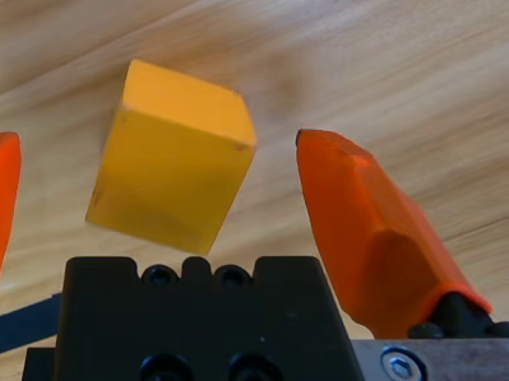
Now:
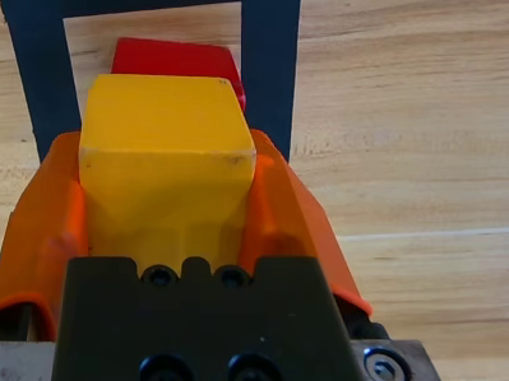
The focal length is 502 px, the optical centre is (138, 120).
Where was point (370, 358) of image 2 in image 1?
on the gripper
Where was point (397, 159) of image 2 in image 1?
out of view
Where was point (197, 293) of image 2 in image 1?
on the gripper
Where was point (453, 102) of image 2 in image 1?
hidden
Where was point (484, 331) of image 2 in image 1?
out of view
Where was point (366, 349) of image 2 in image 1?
on the gripper
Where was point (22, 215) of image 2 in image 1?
on the gripper
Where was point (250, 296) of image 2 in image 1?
on the gripper
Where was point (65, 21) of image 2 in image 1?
out of view
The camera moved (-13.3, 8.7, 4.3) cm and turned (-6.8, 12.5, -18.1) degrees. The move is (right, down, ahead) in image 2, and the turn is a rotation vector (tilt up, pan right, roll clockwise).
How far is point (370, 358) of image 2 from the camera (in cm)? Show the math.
Match in image 1: it moves with the camera, so can't triangulate
Estimated depth ≈ 7.7 cm
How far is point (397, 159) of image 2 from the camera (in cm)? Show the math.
Match in image 1: out of view, so can't triangulate
Estimated depth ≈ 20.1 cm
